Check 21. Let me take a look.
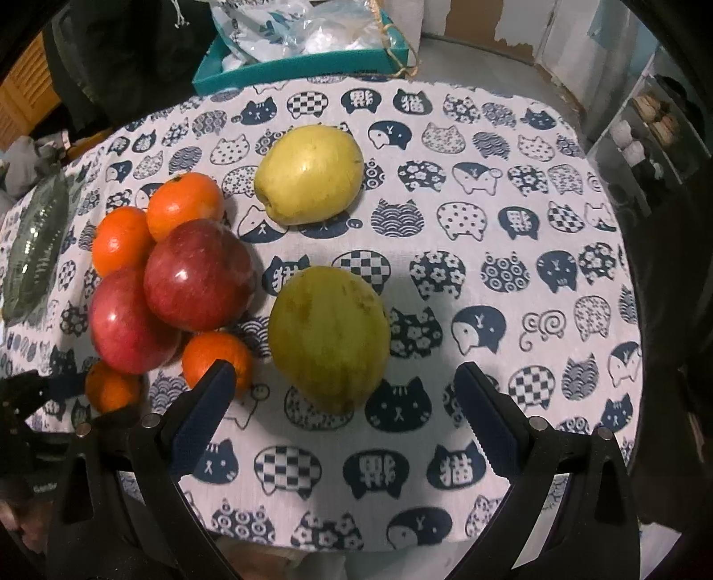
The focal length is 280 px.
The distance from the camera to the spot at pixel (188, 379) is 13.6 cm.
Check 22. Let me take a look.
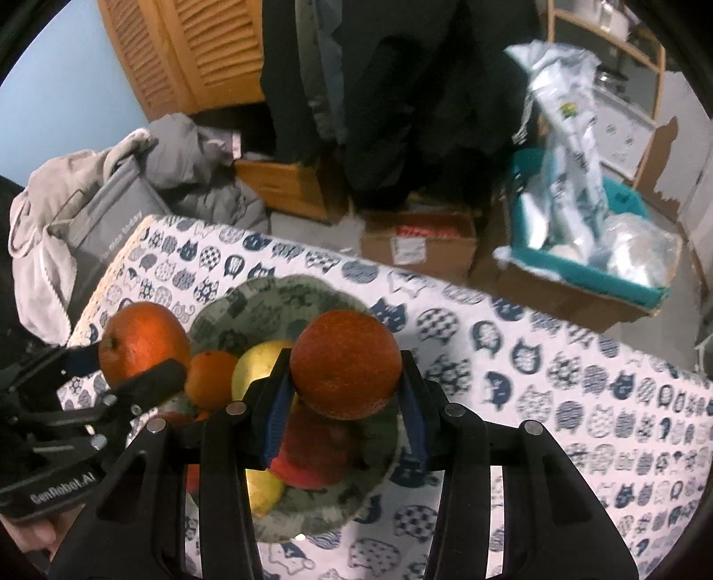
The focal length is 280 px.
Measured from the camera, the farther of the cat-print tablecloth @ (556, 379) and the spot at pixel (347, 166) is the spot at pixel (347, 166).
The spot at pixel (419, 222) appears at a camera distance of 67.0 cm.
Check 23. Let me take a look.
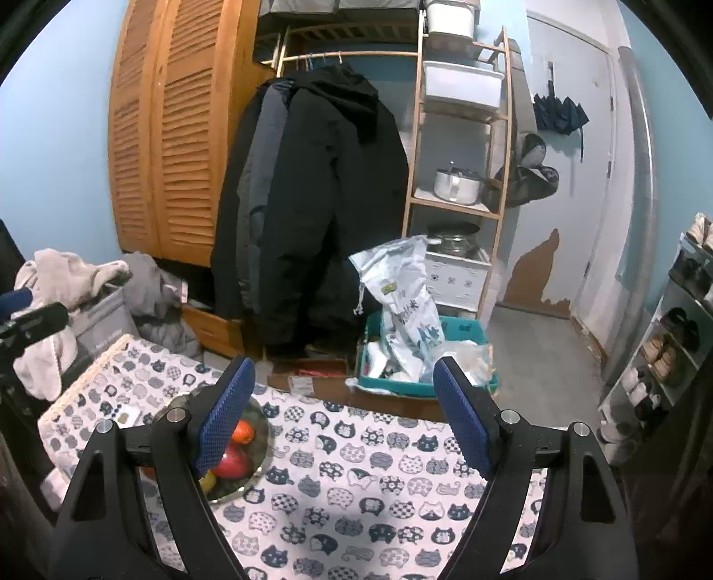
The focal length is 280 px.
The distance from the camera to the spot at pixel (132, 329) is 62.8 cm.
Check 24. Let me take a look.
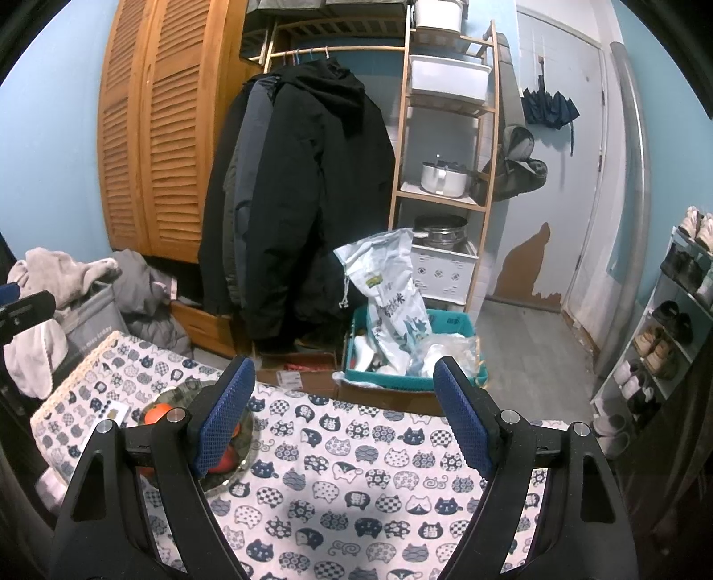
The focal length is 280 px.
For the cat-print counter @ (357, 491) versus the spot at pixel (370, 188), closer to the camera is the cat-print counter @ (357, 491).
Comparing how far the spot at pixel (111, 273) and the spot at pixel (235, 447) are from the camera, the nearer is the spot at pixel (235, 447).
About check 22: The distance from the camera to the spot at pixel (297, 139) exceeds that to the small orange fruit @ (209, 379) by 26.1 cm.
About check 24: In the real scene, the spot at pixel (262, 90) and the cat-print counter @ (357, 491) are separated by 91.4 cm, point to point.
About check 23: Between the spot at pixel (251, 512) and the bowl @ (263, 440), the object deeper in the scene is the bowl @ (263, 440).
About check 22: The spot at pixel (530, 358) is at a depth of 21.7 cm.
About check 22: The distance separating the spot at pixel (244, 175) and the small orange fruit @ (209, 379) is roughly 76.9 cm.
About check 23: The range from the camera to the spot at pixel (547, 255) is 138.4 cm.
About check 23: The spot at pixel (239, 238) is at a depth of 68.2 cm.
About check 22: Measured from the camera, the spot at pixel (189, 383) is 22.1 cm away.
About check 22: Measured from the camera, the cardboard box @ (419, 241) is 59.3 cm away.
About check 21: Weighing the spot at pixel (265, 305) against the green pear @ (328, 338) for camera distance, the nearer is the green pear @ (328, 338).
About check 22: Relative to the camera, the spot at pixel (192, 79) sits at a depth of 51.9 cm.
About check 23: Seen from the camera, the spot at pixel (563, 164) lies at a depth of 110.5 cm.
